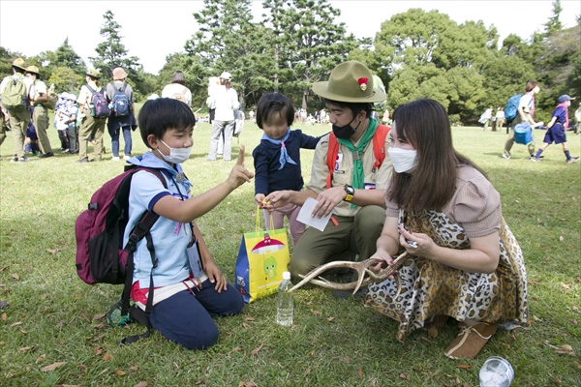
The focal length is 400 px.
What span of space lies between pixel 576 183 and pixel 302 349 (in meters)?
7.60

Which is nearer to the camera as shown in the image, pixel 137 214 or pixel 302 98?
pixel 137 214

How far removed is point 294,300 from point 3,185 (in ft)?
19.6

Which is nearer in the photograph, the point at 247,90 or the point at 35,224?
the point at 35,224

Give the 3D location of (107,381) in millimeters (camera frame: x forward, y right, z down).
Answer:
(2217, -1020, 1053)

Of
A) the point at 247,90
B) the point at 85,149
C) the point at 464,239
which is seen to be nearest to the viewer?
the point at 464,239

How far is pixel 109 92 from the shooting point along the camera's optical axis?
8.64 metres

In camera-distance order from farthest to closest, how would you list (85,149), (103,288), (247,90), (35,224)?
(247,90), (85,149), (35,224), (103,288)

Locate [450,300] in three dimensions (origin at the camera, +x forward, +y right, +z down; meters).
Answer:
(2.40, 0.97, 0.65)

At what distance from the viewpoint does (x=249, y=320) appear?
9.42ft

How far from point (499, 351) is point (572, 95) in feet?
148

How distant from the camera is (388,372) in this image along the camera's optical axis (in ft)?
7.66

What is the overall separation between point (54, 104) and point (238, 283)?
868 cm

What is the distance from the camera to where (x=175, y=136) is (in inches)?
100

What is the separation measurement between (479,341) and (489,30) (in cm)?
6144

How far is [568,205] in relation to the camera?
19.9ft

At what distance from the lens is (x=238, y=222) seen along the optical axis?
512 centimetres

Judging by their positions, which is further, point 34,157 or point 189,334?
point 34,157

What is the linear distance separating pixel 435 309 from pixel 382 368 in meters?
0.48

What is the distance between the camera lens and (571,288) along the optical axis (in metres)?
3.37

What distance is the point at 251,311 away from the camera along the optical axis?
301 cm

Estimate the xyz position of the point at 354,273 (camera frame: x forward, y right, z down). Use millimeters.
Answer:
(3588, 583, 723)

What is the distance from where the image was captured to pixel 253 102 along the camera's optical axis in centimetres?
4919
